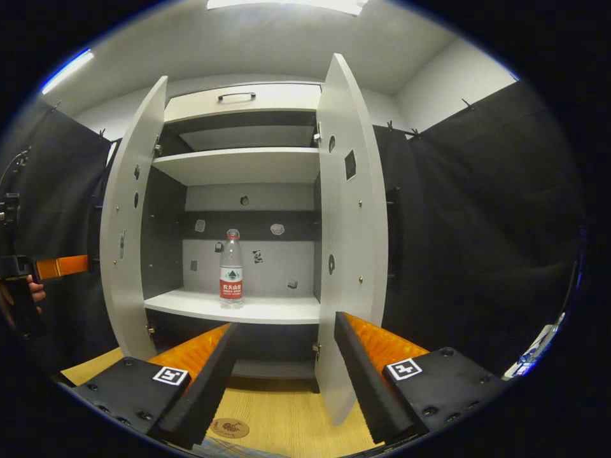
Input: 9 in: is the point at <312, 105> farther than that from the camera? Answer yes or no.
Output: yes
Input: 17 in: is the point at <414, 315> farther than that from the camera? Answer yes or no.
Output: yes
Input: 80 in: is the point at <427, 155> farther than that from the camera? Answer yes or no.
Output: no
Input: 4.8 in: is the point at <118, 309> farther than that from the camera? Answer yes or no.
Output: yes
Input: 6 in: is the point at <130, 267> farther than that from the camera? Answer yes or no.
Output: yes
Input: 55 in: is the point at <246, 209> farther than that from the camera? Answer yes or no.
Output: no
